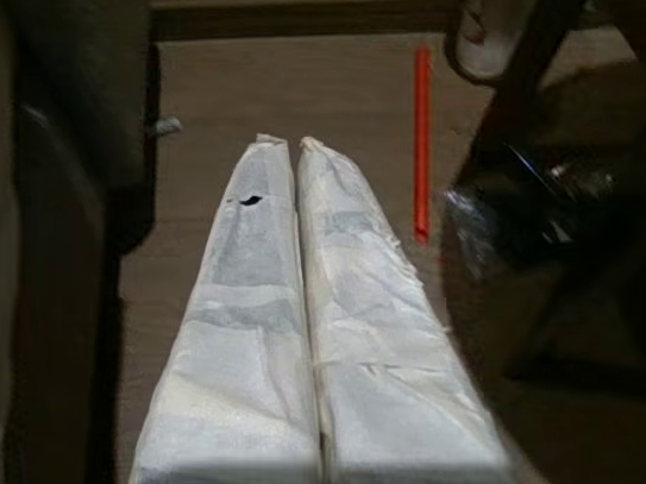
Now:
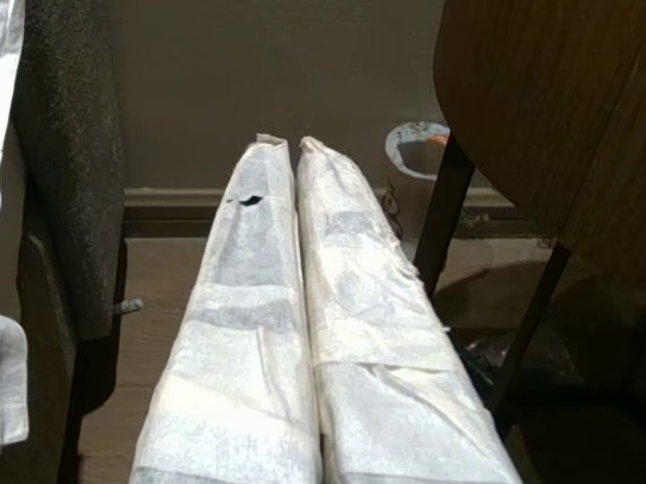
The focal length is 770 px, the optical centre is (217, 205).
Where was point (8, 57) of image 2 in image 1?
out of view
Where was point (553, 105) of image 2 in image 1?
out of view
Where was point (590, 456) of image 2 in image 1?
out of view
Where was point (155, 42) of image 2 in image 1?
out of view
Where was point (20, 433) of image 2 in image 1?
out of view
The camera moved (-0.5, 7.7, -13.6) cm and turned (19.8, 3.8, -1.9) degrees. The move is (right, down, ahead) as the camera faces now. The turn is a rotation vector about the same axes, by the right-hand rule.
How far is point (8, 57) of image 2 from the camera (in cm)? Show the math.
Match in image 1: out of view, so can't triangulate
Depth by eye ≈ 39.8 cm
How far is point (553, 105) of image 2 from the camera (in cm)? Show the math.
Match in image 1: out of view, so can't triangulate
Depth by eye ≈ 39.2 cm
